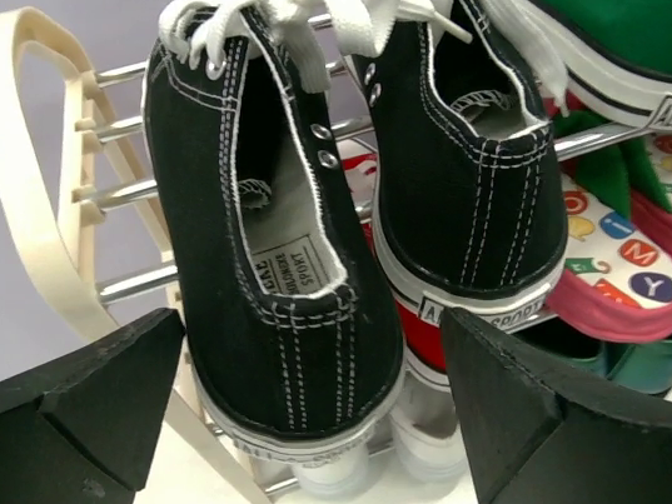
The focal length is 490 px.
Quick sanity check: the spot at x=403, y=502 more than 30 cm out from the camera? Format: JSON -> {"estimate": true}
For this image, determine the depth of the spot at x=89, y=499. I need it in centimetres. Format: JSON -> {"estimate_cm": 9.1}
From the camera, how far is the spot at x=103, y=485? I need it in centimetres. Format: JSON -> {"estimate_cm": 9.6}
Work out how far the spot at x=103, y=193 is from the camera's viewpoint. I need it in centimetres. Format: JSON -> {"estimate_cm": 22.8}
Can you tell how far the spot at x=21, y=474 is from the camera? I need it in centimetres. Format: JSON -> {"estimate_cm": 7.1}
